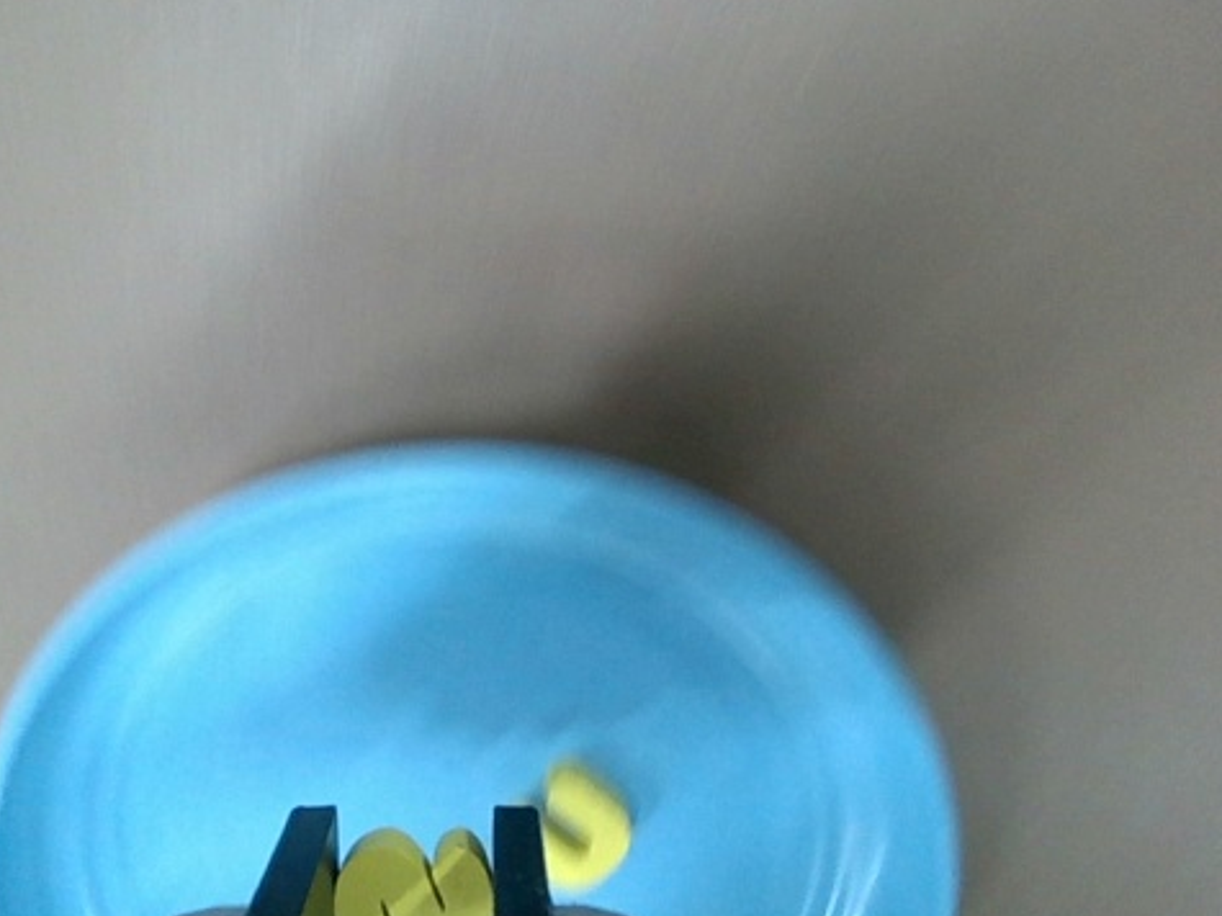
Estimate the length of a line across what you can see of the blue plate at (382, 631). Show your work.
True span ≈ 17.7 cm
Edge pixels: (18, 689), (939, 757)
Span in the image = √((939 - 18)² + (757 - 689)²) = 924 px
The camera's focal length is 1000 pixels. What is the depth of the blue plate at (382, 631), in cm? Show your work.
Distance from the camera = focal length · true span / span in the image = 1000 · 17.7 / 924 = 19.2 cm
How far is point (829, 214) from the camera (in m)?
0.183
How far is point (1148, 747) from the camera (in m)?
0.214
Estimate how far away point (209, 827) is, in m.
0.216
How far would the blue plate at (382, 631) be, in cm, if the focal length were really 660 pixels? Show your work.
Distance from the camera = focal length · true span / span in the image = 660 · 17.7 / 924 = 12.6 cm
